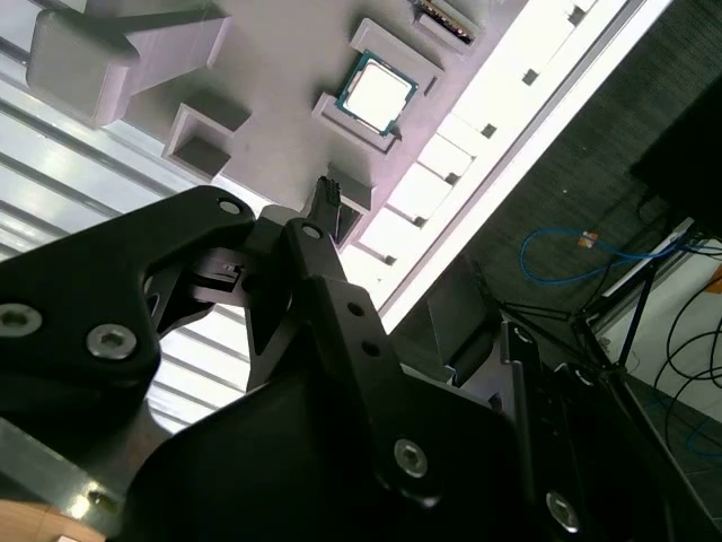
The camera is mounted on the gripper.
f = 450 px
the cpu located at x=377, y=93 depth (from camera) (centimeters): 26.8
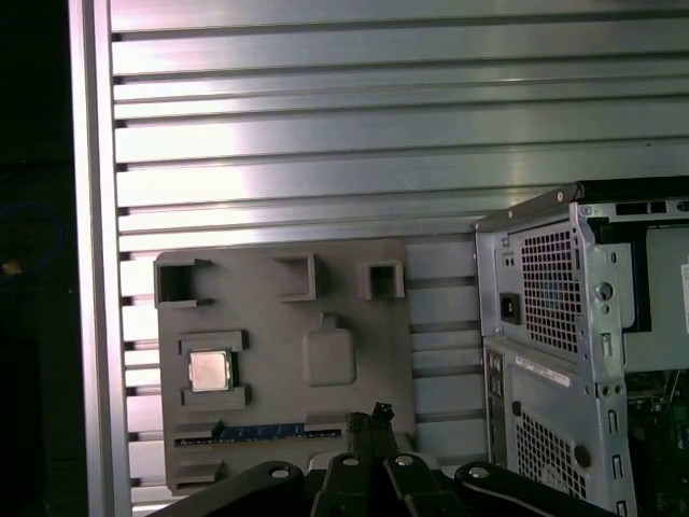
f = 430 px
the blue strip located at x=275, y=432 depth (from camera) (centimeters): 35.6
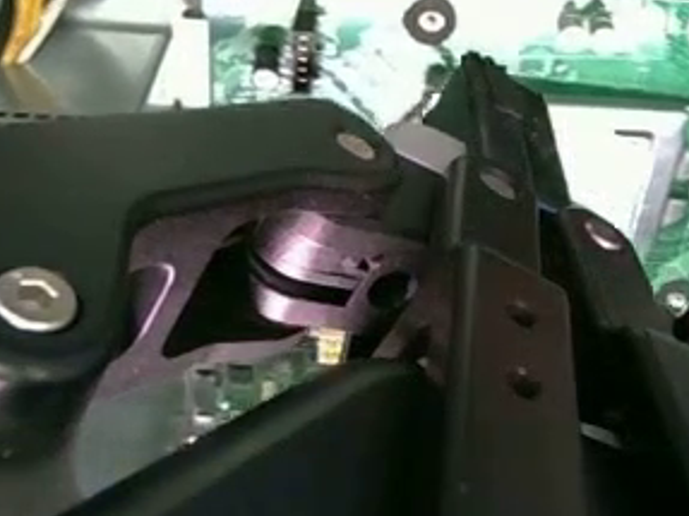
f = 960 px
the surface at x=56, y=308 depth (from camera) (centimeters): 7.4
